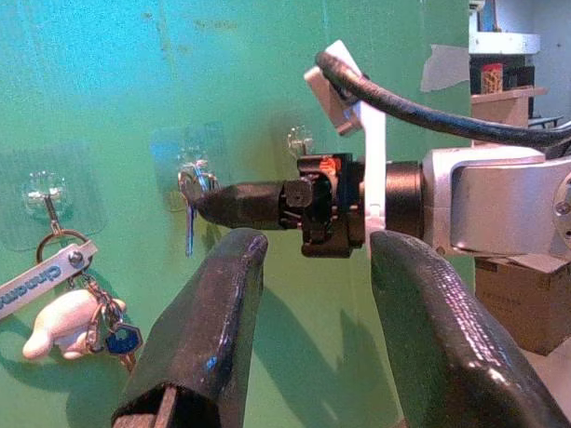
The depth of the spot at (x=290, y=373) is 325 mm.
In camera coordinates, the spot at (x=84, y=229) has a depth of 229 mm.
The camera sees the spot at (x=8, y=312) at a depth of 202 mm.
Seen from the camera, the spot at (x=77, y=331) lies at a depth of 209 mm.
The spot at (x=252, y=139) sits 285 mm from the camera.
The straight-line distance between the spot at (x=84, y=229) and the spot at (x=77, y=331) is 60 mm.
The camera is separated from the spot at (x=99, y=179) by 231 mm.
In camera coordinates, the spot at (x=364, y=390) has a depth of 376 mm.
